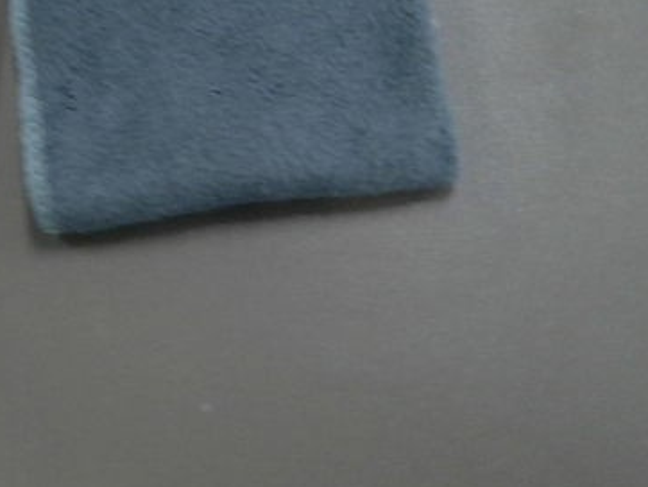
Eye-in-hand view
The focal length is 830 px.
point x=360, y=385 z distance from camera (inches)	9
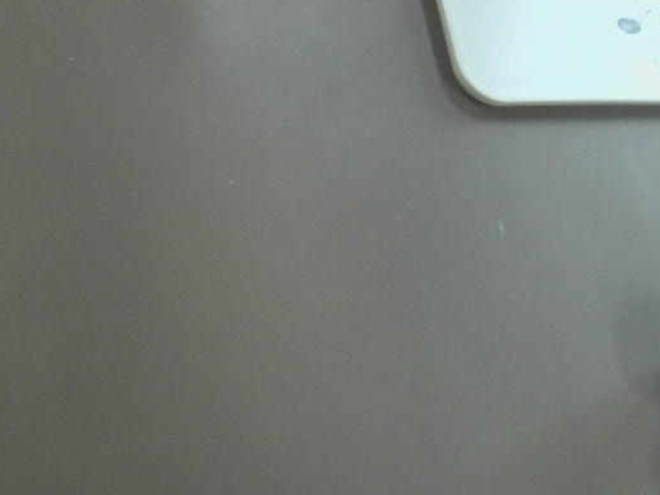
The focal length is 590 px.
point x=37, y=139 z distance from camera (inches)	13
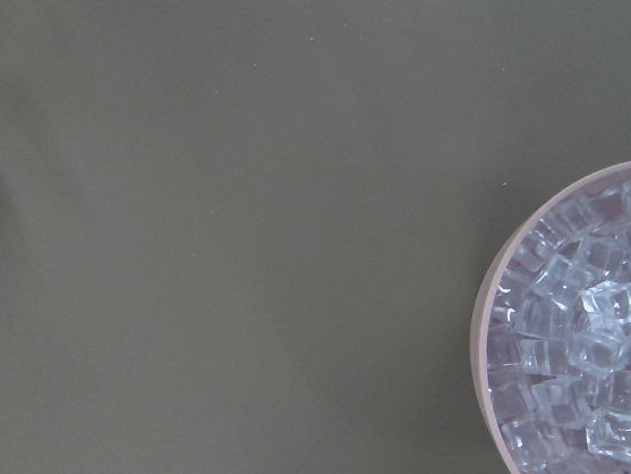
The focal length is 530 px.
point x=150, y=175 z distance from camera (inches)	13
